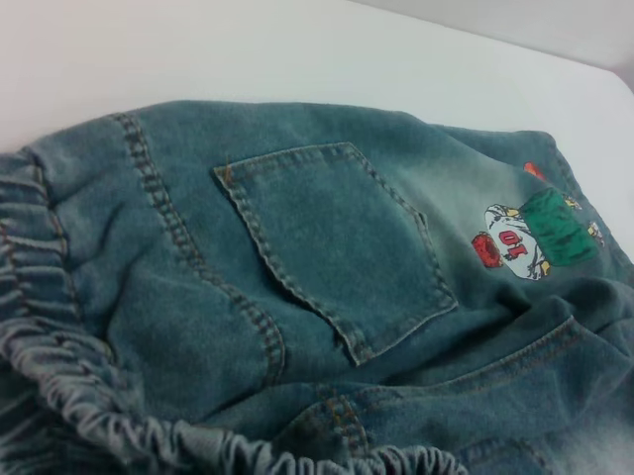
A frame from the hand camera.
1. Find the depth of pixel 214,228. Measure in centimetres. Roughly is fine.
26
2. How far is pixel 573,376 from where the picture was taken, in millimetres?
305
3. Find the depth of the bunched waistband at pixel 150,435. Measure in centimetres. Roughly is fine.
18
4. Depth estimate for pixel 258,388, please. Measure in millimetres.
222
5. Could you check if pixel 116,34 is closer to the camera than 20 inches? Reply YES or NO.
YES.
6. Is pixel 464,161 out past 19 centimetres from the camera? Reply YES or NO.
YES.
